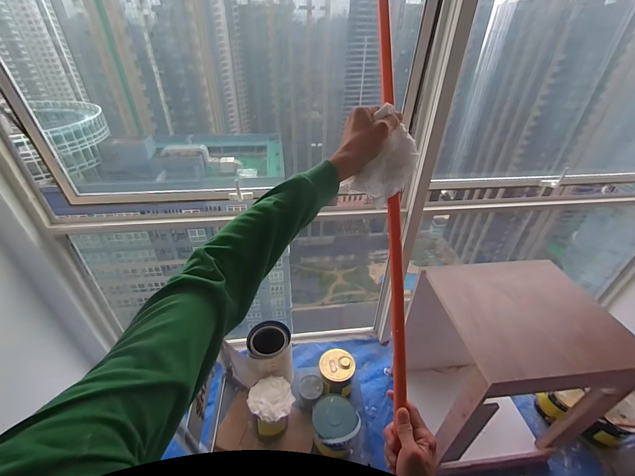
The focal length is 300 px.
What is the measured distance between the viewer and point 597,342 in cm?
107.0

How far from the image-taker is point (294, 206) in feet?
1.328

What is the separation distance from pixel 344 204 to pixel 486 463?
1.333 m

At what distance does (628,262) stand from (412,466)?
2.438 metres

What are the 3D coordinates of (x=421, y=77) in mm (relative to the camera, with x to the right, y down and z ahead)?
(397, -608, 1154)

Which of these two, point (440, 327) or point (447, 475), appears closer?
point (447, 475)

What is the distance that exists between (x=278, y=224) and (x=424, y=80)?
1054 mm

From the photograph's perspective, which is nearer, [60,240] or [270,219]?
[270,219]

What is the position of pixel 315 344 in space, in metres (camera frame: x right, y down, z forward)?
(-0.014, 0.661, 1.877)

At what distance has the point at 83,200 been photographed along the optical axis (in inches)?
54.60

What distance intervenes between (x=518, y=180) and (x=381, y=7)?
1555mm

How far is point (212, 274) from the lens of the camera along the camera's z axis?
34.7cm

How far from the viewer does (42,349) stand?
1525mm

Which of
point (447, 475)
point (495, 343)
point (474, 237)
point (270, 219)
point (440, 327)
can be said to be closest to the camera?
point (270, 219)

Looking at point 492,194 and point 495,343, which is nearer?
point 495,343

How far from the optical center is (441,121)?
1.109 meters

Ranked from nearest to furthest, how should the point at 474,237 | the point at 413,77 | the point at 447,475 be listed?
the point at 413,77
the point at 447,475
the point at 474,237

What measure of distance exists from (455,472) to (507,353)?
0.770 m

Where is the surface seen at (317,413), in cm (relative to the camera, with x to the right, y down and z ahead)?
(0.1, 70.7, 122.2)

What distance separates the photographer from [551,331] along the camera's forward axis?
1.024 metres

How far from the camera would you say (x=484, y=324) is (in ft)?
3.521

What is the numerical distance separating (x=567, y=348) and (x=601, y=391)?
30.1 centimetres

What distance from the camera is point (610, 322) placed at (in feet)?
3.524
